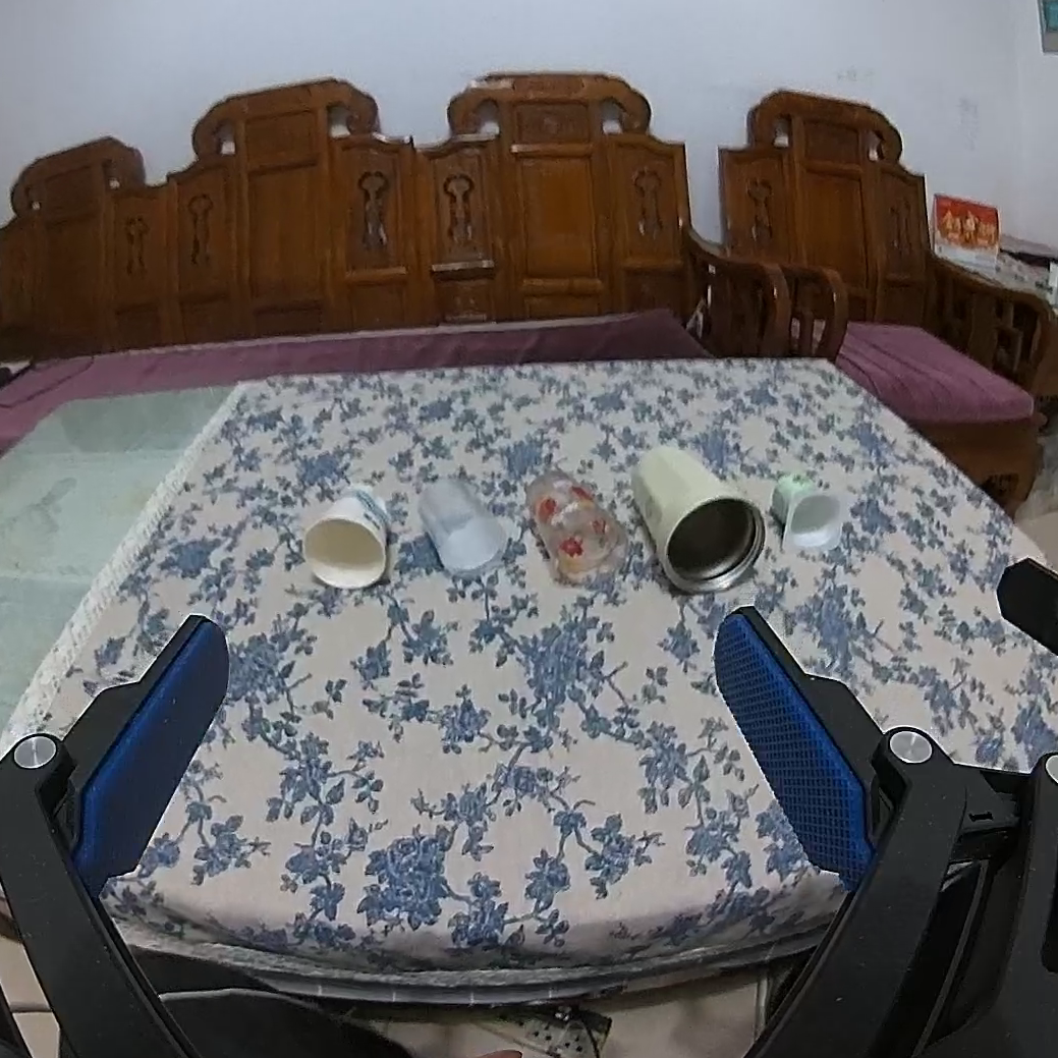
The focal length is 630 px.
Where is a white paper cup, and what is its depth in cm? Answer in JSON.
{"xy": [347, 540], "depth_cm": 51.0}
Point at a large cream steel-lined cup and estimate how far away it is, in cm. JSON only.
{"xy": [680, 503], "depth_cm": 47.5}
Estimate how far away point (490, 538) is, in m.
0.54
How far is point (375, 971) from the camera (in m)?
0.27
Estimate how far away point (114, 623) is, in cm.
47.5
